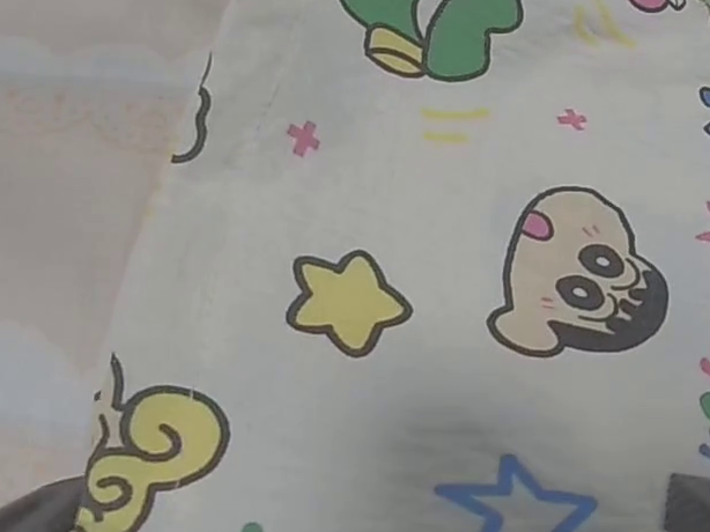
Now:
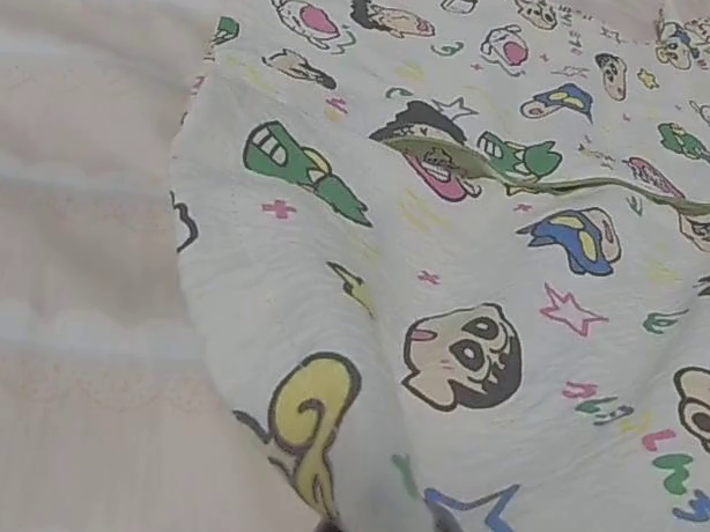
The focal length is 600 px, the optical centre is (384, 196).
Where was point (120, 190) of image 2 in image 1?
[110, 77]
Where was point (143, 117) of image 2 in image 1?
out of view
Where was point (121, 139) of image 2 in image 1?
out of view
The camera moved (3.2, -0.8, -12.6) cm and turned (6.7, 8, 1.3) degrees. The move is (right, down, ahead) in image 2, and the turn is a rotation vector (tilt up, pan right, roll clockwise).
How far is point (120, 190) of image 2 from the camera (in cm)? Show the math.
Same point in image 1: (110, 77)
Lens distortion: too large to triangulate
Depth ≈ 25.0 cm
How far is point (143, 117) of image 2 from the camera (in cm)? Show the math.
Same point in image 1: out of view, so can't triangulate
Depth ≈ 27.9 cm
